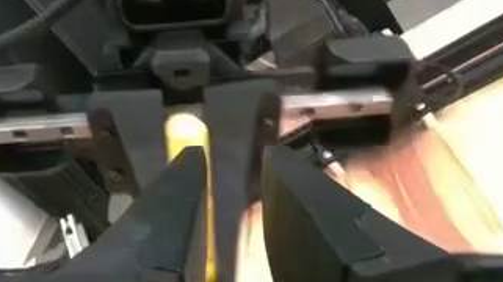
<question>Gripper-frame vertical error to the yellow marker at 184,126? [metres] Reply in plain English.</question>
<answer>It's 0.028 metres down.</answer>
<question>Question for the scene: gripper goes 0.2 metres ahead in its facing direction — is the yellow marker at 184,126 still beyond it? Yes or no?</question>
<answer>no</answer>
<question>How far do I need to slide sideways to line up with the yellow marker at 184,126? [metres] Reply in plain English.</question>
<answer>0.010 metres left.</answer>
